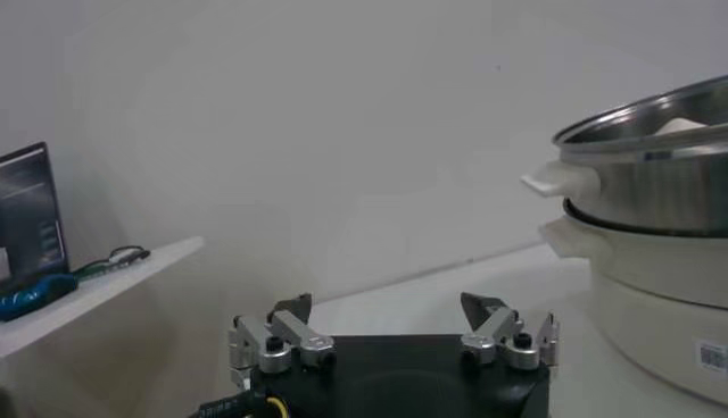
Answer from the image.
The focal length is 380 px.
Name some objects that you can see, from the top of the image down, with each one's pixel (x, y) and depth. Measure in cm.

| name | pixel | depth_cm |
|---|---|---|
| white electric steamer pot | [643, 185] | 26.3 |
| black laptop | [32, 245] | 67.3 |

